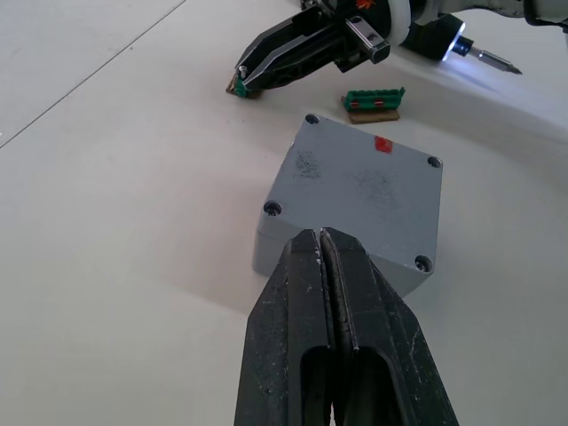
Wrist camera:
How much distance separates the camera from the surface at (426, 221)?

141 mm

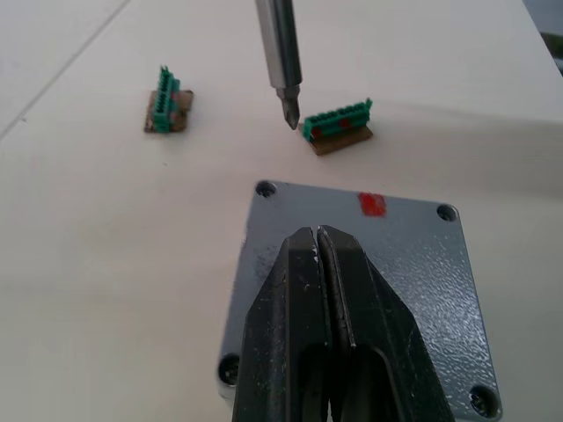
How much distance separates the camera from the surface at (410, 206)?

113 mm

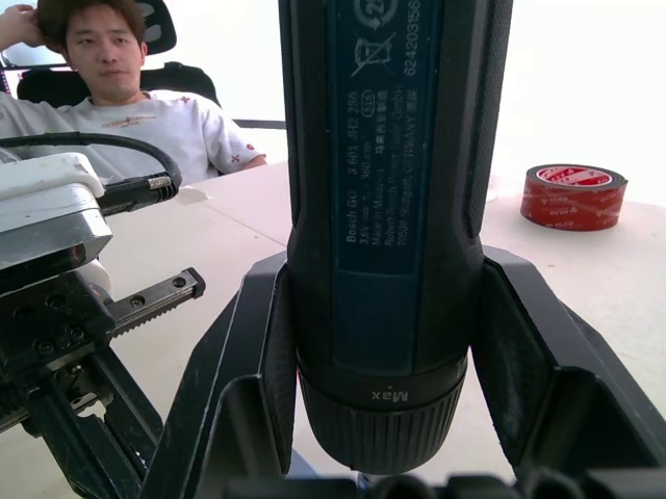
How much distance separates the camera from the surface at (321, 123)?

63 mm

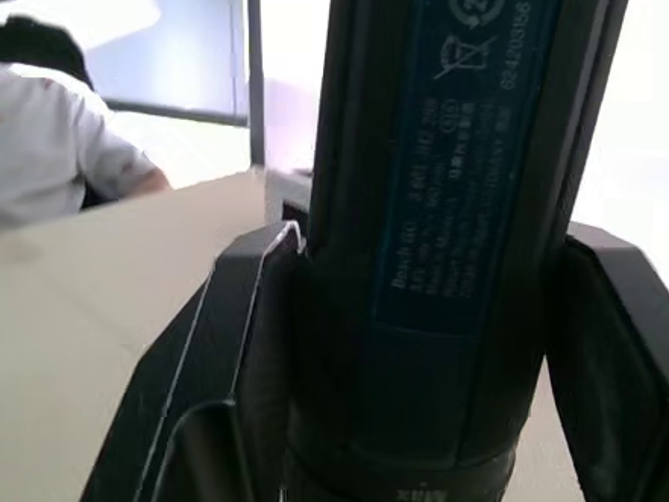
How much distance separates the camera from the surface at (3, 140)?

949 mm

